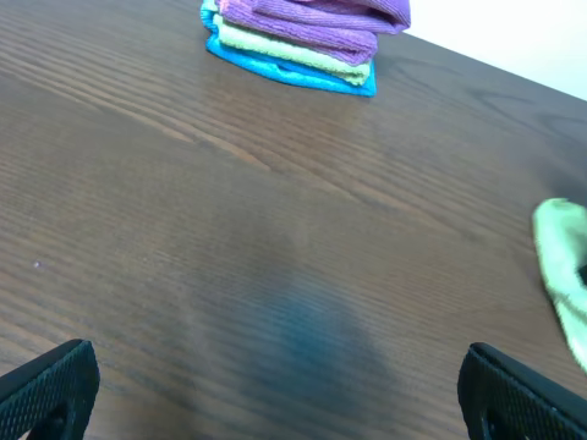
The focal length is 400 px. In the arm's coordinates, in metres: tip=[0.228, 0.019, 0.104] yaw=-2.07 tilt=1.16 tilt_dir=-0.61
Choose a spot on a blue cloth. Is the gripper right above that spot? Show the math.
Blue cloth: pixel (284, 71)
Where the gripper would land: below the picture
Error right in the picture ~ 0.036 m
Error up in the picture ~ 0.316 m
Picture right, in the arm's axes = (cos(yaw), sin(yaw)) = (cos(-2.07), sin(-2.07)) = (-0.479, -0.878)
Picture up, in the arm's axes = (-sin(yaw), cos(yaw)) = (0.878, -0.479)
Move = error right * picture right + error up * picture up = 0.036 * (-0.479, -0.878) + 0.316 * (0.878, -0.479) = (0.260, -0.183) m
Goal = tip + move = (0.228, 0.019) + (0.260, -0.183) = (0.488, -0.164) m
Distance to move = sqrt(0.260**2 + (-0.183)**2) = 0.318 m
Lined up (within 0.02 m)? 0.318 >= 0.02, so no
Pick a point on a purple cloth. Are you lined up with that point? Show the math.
Purple cloth: pixel (335, 26)
Where the gripper would land: below the picture
Error right in the picture ~ 0.070 m
Error up in the picture ~ 0.323 m
Picture right, in the arm's axes = (cos(yaw), sin(yaw)) = (cos(-2.07), sin(-2.07)) = (-0.479, -0.878)
Picture up, in the arm's axes = (-sin(yaw), cos(yaw)) = (0.878, -0.479)
Move = error right * picture right + error up * picture up = 0.070 * (-0.479, -0.878) + 0.323 * (0.878, -0.479) = (0.250, -0.216) m
Goal = tip + move = (0.228, 0.019) + (0.250, -0.216) = (0.478, -0.197) m
Distance to move = sqrt(0.250**2 + (-0.216)**2) = 0.330 m
Lined up (within 0.02 m)? 0.330 >= 0.02, so no
